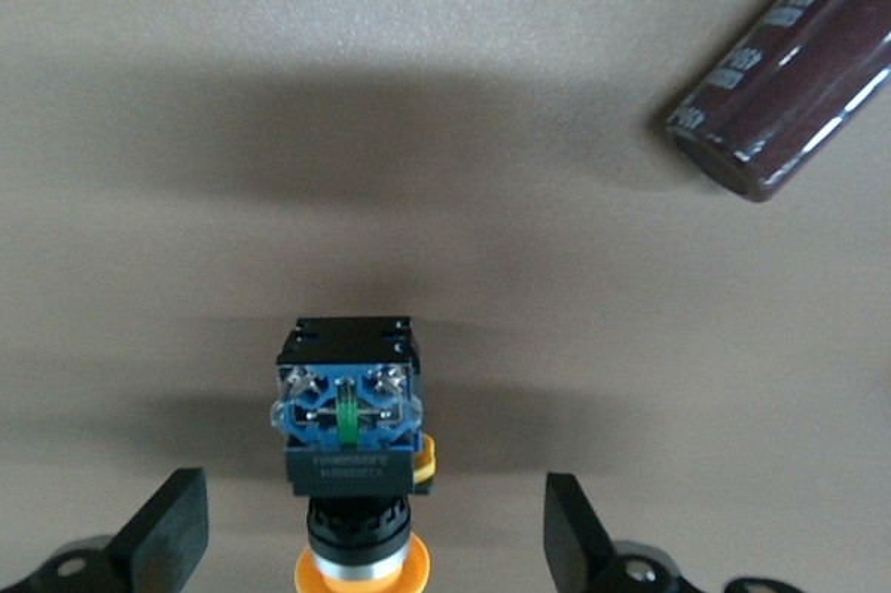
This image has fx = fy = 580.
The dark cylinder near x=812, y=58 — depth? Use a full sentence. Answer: From the lens, the dark cylinder near x=812, y=58 is about 120 mm away.
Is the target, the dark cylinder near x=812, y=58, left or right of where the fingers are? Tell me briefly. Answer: The dark cylinder near x=812, y=58 lies to the gripper's right.
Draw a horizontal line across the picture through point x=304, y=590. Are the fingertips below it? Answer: No.
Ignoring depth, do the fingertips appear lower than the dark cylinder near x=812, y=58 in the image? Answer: Yes.
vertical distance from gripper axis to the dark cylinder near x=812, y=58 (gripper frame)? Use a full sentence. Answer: According to the wrist camera, the dark cylinder near x=812, y=58 sits relative to the claw's center line at 110 mm up.
